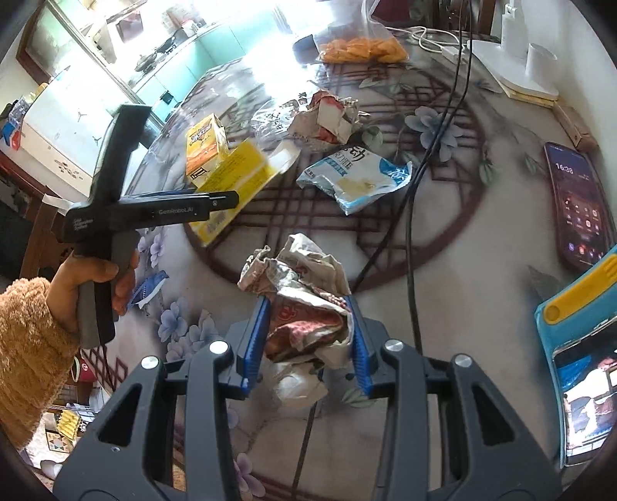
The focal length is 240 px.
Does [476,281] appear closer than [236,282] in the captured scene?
Yes

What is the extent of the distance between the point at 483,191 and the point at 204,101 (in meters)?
0.58

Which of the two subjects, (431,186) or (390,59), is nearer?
(431,186)

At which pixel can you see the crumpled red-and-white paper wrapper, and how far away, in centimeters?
(305, 301), 10.8 centimeters

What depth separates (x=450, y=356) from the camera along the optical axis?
143 millimetres

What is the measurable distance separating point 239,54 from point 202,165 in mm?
2797

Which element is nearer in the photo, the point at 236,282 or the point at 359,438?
the point at 359,438

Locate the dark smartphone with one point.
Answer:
(579,208)

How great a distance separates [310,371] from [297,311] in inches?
1.23

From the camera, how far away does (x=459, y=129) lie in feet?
0.70

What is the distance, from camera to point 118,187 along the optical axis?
5.14 inches

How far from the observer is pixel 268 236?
23.8 cm

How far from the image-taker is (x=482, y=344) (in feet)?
0.45

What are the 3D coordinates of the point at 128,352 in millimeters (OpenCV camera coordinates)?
(-261, 162, 246)

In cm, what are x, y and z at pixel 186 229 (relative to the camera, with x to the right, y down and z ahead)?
(-15.9, -1.5, 28.6)

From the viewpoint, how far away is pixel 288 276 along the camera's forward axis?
0.12m

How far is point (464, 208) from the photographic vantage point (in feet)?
0.60

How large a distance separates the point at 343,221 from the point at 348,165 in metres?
0.06

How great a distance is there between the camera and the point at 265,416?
0.548 ft
